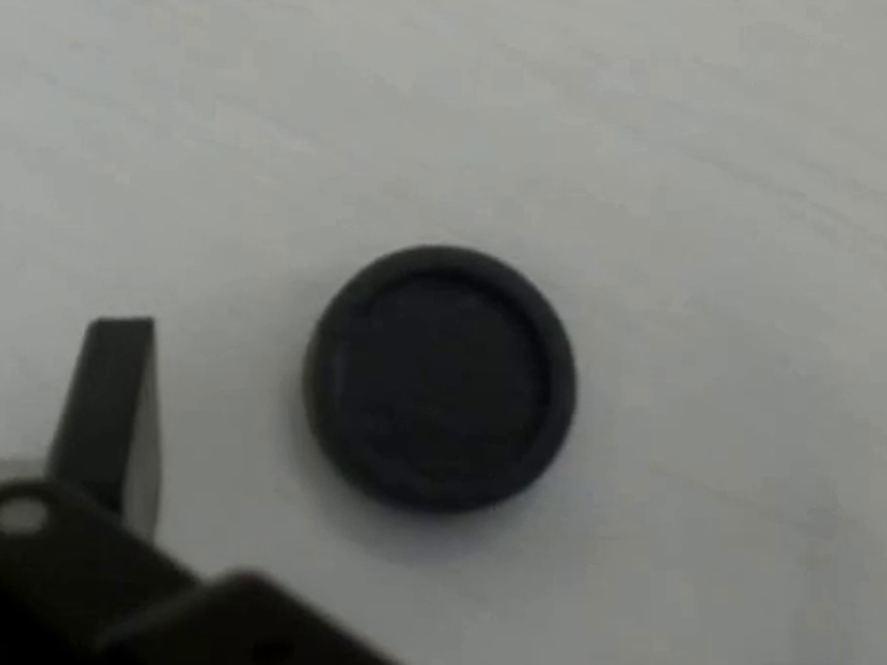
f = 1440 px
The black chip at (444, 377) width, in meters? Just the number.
0.032
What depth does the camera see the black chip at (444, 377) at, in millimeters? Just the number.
167
